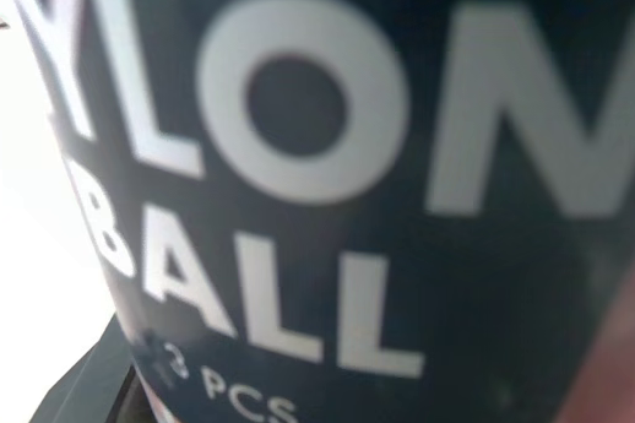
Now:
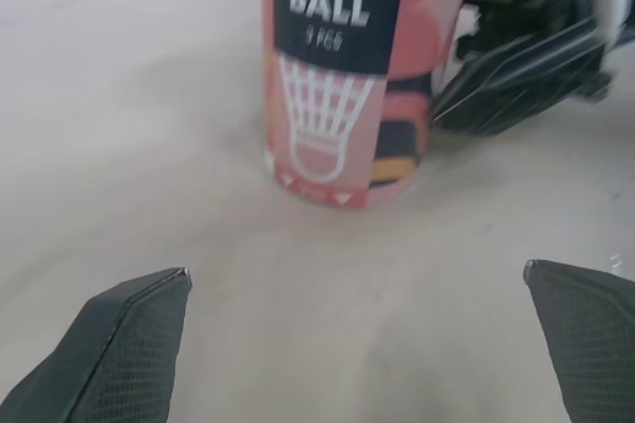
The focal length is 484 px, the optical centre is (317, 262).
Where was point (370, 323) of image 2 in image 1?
out of view
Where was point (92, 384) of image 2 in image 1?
on the gripper
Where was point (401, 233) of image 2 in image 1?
out of view
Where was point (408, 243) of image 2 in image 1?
out of view
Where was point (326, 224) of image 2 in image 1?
out of view
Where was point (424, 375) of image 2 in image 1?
out of view
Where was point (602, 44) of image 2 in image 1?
out of view
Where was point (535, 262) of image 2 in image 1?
out of view
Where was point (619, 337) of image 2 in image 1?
on the gripper
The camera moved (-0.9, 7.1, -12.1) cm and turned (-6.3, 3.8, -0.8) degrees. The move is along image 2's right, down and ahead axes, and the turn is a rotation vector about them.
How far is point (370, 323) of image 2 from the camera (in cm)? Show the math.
Match in image 1: out of view, so can't triangulate
Depth by eye ≈ 14.2 cm
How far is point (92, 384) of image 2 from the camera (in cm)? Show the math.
Match in image 1: it moves with the camera, so can't triangulate
Depth by eye ≈ 6.1 cm
